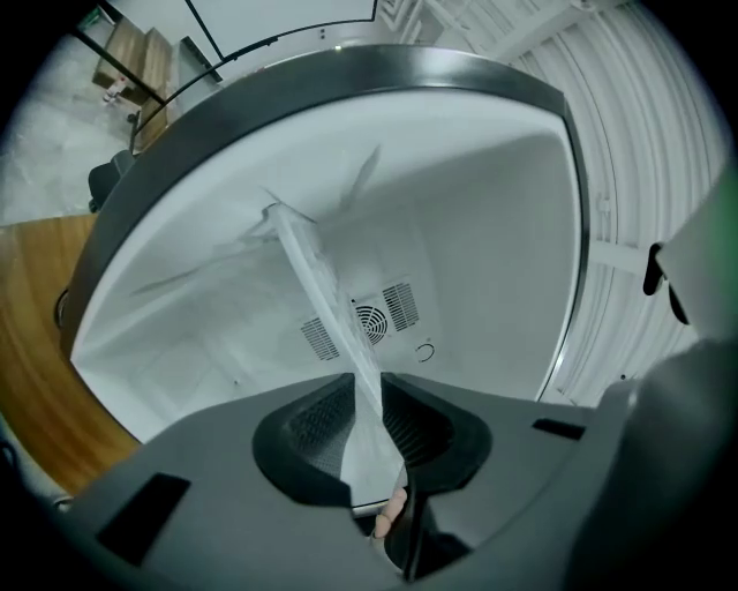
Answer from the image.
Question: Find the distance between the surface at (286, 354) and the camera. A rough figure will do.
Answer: 288 mm

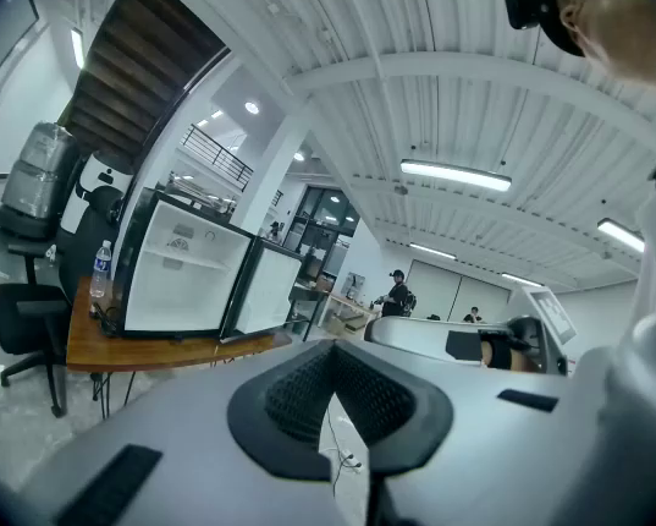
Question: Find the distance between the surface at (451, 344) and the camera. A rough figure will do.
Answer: 103 mm

